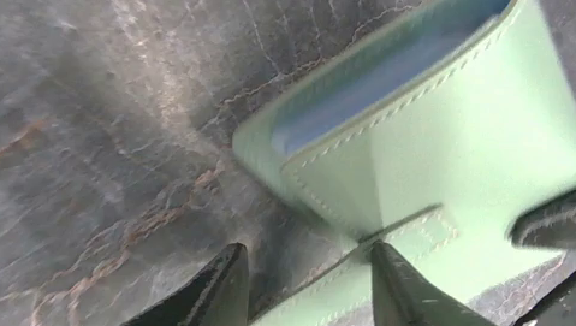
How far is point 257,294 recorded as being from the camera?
0.164 metres

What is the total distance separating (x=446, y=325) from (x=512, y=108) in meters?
0.059

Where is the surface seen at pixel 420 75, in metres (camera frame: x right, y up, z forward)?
(0.028, 0.019, 0.110)

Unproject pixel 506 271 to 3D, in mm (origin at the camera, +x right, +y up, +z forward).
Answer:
(75, -37, 173)

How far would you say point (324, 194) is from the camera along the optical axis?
0.129 m

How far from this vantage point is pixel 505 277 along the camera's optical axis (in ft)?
0.579

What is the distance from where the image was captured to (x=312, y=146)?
0.396 ft

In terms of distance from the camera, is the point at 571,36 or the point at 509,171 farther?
the point at 571,36

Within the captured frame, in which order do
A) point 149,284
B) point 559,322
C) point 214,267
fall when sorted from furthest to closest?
1. point 559,322
2. point 149,284
3. point 214,267

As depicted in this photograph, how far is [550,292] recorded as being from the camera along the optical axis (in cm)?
25.3

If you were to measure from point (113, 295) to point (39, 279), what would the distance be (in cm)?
1.9

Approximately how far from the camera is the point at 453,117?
0.386 feet

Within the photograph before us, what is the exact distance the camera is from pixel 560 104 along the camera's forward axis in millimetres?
127

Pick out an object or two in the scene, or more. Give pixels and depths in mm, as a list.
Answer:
- snap strap (302,316): 159 mm

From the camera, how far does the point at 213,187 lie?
148 mm

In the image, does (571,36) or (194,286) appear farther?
(571,36)

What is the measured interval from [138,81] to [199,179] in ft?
0.101

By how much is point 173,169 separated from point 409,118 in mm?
64
